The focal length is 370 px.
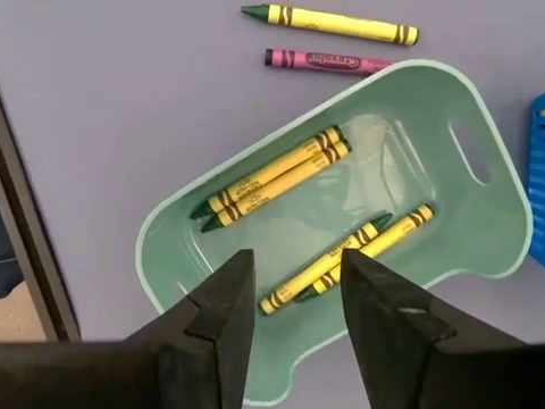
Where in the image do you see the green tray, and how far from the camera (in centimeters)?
(474,216), 18.4 centimeters

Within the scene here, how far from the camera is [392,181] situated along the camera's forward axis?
20.8 centimetres

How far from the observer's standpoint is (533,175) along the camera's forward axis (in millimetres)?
204

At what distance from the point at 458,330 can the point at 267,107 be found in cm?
16.0

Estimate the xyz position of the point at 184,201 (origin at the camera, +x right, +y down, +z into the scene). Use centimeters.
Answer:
(-3.9, -0.1, 16.4)

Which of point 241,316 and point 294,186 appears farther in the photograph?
point 294,186

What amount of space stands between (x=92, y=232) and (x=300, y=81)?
144 mm

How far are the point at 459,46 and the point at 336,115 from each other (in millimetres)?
77

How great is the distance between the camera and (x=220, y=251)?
0.21m

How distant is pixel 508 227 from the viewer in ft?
0.53

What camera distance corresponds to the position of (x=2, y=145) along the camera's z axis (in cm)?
19.8

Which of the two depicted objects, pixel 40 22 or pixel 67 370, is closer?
pixel 67 370

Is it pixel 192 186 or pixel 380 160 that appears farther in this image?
pixel 380 160

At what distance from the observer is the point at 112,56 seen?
193 mm

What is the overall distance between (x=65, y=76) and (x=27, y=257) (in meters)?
0.10

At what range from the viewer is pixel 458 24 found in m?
0.20

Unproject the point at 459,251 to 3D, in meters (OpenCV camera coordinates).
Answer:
(0.093, 0.023, 0.186)

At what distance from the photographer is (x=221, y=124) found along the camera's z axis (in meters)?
0.20
